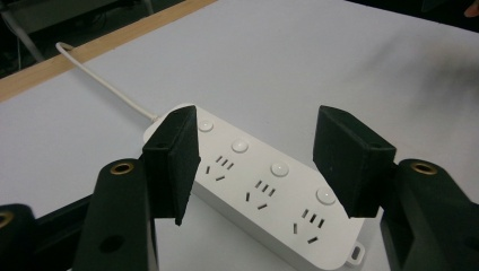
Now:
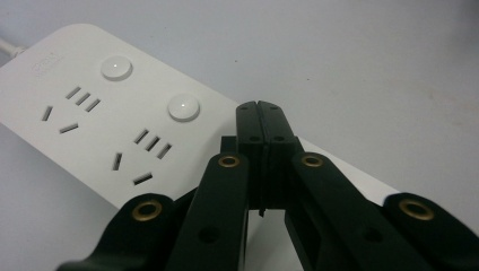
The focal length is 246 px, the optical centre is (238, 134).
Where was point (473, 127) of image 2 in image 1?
hidden
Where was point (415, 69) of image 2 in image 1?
[385, 127]
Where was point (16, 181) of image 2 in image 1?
hidden
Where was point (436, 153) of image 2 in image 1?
hidden
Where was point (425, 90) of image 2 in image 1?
[391, 141]
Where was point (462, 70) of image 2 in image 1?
[419, 129]
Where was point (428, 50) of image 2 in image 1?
[396, 115]
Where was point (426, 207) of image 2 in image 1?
on the gripper
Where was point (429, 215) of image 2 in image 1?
on the gripper
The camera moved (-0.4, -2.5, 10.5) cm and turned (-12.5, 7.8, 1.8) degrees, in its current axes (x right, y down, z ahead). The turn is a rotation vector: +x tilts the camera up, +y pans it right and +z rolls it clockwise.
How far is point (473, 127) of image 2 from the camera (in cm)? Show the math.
In image 1: hidden, so can't triangulate
Depth by eye ≈ 15.7 cm
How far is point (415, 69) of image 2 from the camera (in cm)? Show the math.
In image 1: (385, 127)
Lens distortion: small
Without the rotation = (385, 127) rotated by (12.5, -7.8, -1.8) degrees = (345, 70)
Disparity in x = 345 − 415 = -70 px
Pixels from centre = 345 − 238 = 107 px
Depth = (focal length × move right − pixels from centre × move ahead) / disparity = (246 × (-0.4) − 107 × 10.5) / (-70) = (-98.4 − 1123.5) / (-70) = -1221.9 / (-70) = 17.5 cm
